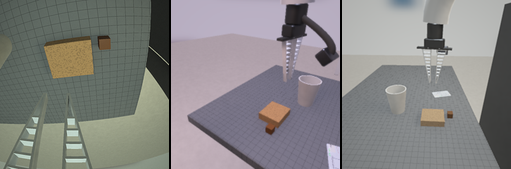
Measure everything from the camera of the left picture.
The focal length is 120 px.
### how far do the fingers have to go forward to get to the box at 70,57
About 117 mm.

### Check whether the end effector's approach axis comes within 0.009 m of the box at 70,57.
Nope

